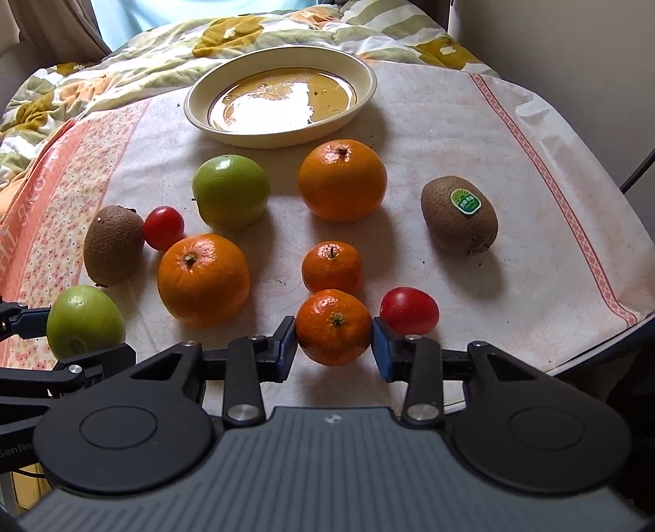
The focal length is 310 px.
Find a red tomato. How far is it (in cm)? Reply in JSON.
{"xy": [408, 311], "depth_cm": 16.7}
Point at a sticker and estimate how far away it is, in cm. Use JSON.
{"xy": [467, 202], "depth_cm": 18.8}
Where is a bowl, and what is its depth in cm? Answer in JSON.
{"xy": [337, 63], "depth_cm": 32.0}
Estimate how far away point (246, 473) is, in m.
0.039
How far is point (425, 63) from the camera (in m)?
0.691
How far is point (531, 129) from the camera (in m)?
0.295
